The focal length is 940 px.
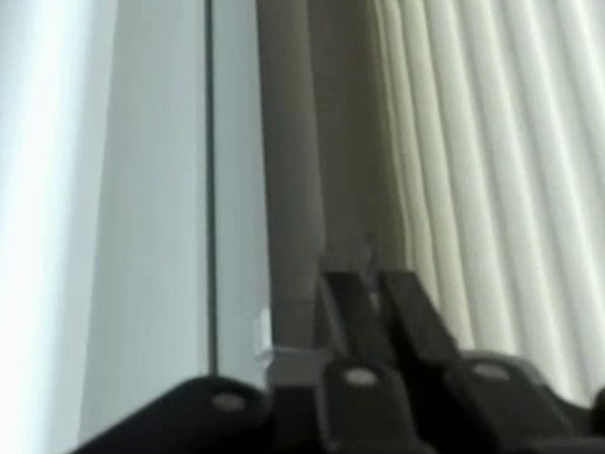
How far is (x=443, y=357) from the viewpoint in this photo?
13.8cm

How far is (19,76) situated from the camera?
20.4 cm

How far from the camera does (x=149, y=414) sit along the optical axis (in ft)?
0.382

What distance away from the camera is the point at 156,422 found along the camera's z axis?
114 millimetres

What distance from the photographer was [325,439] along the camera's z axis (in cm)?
11.0

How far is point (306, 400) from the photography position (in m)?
0.129

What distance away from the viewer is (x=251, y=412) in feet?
0.388
